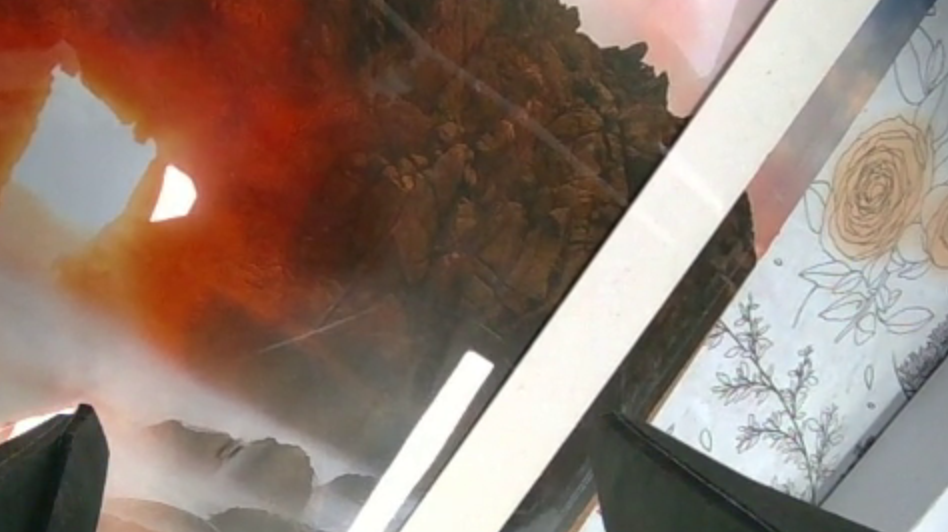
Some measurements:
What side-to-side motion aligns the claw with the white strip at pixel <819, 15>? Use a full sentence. The off-center distance of the white strip at pixel <819, 15> from the gripper centerline is 10.9 cm to the right.
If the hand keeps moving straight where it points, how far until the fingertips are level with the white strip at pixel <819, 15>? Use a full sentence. To be level with the white strip at pixel <819, 15>, the gripper must still advance 10.1 cm.
